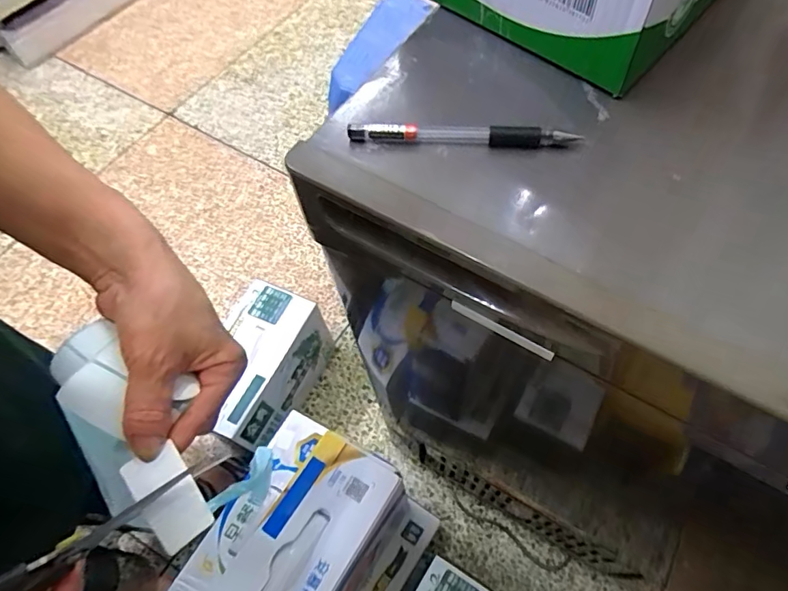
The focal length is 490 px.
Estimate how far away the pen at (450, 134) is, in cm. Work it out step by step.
Opposite edges: (347, 136), (582, 139)
Real size parallel to the image plane ≈ 14.2 cm
Size in the image = √((582 − 347)² + (139 − 136)²) = 235 px
Depth = focal length × real size / size in the image = 490 × 14.2 / 235 = 29.6 cm
